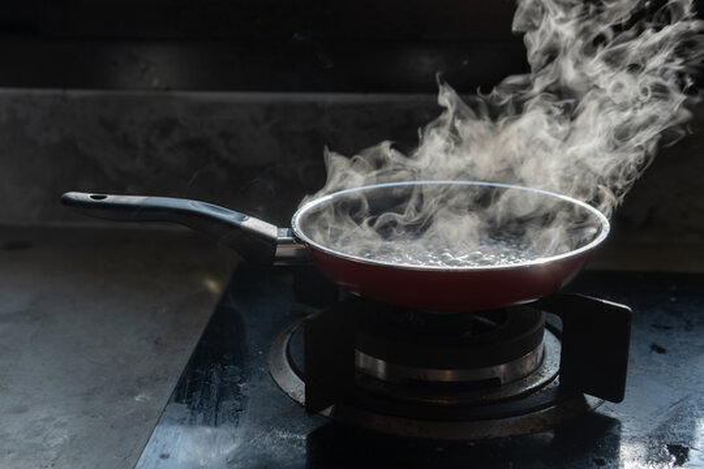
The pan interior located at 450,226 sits 38.9 in from the camera.
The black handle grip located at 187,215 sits 34.1 in from the camera.
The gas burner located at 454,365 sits 33.0 in from the camera.
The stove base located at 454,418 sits 32.4 in from the camera.
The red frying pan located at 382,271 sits 30.9 in from the camera.
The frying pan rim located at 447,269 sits 30.3 in from the camera.
